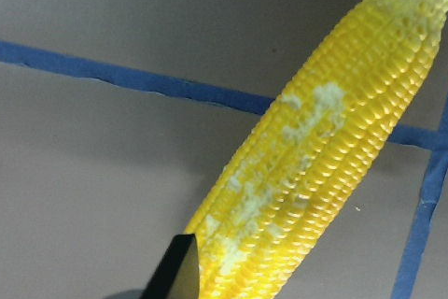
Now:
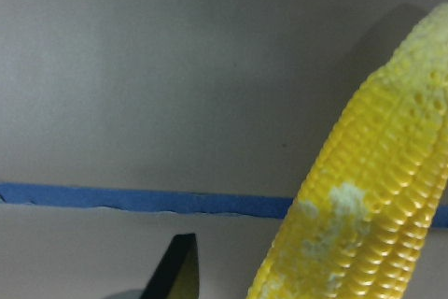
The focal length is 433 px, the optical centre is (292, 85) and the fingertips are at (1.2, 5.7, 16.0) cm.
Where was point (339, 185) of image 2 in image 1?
[323, 85]
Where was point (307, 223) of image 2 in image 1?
[289, 113]
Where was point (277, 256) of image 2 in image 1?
[258, 138]
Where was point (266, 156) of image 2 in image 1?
[255, 57]
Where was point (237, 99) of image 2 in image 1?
[238, 1]
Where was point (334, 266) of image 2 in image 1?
[308, 150]
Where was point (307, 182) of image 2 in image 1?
[294, 81]
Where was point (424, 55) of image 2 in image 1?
out of view
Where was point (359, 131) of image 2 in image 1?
[349, 42]
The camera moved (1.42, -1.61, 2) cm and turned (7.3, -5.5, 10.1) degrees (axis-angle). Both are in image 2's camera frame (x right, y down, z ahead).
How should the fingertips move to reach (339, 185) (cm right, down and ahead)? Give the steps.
Same point in image 1: (323, 85)
Lens distortion: small
Corrected for the turn = (323, 85) rotated by (-7.3, 5.5, -10.1) degrees = (370, 131)
Disparity in y = 131 - 185 = -54 px
Pixels from centre = 131 - 85 = 46 px
Depth = (focal length · move down - pixels from centre · move ahead) / disparity = (433 · (-1.61) - 46 · 2) / (-54) = (-697.13 - 92) / (-54) = -789.13 / (-54) = 14.6 cm
Right of the camera = (x - centre x) · depth / focal length = (339 - 292) · 14.6 / 433 = 1.6 cm
Down from the camera = (y - centre y) · depth / focal length = (185 - 85) · 14.6 / 433 = 3.4 cm
From the fingertips = (right, down, depth) - fingertips = (1.6, 3.4, 14.6) - (1.2, 5.7, 16.0) = (0.4, -2.3, -1.4) cm
Would closing now pinch that exact spot? no
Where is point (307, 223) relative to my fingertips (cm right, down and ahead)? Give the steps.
Same point in image 1: (289, 113)
Lens distortion: small
Corrected for the turn = (289, 113) rotated by (-7.3, 5.5, -10.1) degrees = (341, 166)
Disparity in y = 166 - 223 = -57 px
Pixels from centre = 166 - 85 = 81 px
Depth = (focal length · move down - pixels from centre · move ahead) / disparity = (433 · (-1.61) - 81 · 2) / (-57) = (-697.13 - 162) / (-57) = -859.13 / (-57) = 15.1 cm
Right of the camera = (x - centre x) · depth / focal length = (307 - 292) · 15.1 / 433 = 0.5 cm
Down from the camera = (y - centre y) · depth / focal length = (223 - 85) · 15.1 / 433 = 4.8 cm
From the fingertips = (right, down, depth) - fingertips = (0.5, 4.8, 15.1) - (1.2, 5.7, 16.0) = (-0.7, -0.9, -0.9) cm
Would closing now pinch that exact spot? maybe
